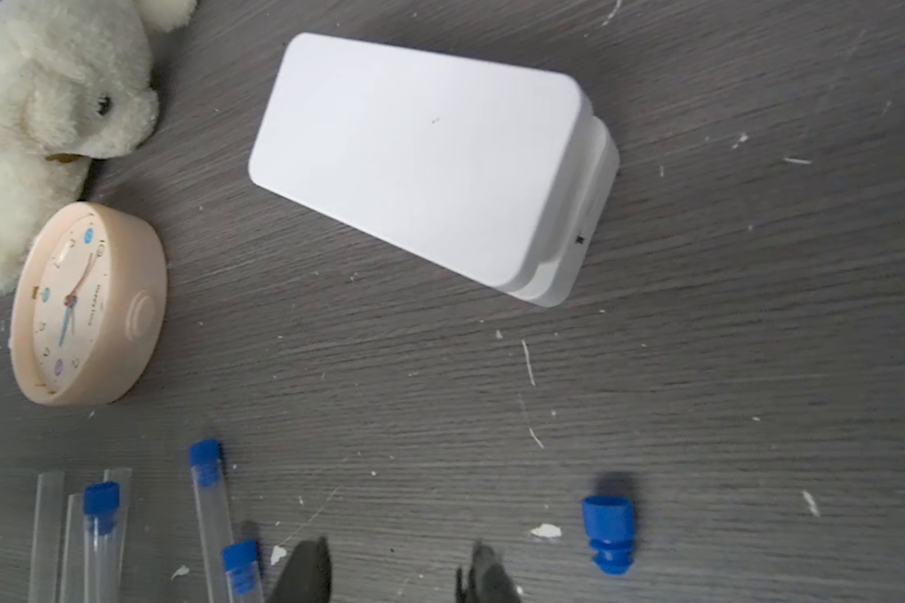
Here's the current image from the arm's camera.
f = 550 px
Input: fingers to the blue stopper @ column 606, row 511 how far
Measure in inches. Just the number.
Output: 4.3
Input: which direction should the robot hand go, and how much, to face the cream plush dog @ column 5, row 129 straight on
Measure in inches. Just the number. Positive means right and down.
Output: [-9.4, -0.2]
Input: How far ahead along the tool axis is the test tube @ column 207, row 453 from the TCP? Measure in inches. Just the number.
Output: 6.3
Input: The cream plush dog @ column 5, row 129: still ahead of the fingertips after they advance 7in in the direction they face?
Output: yes
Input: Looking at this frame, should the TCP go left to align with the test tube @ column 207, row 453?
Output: yes
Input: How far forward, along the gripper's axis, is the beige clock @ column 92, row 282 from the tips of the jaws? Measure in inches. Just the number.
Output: 9.1
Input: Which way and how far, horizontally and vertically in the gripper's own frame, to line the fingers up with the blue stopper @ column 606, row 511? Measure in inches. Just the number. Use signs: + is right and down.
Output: [2.5, 2.5]
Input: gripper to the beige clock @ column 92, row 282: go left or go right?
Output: left
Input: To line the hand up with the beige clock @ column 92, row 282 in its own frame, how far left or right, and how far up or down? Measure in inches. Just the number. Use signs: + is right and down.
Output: [-7.9, 3.1]
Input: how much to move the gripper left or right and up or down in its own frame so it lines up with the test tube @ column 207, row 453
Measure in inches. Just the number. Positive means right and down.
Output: [-4.5, 5.3]
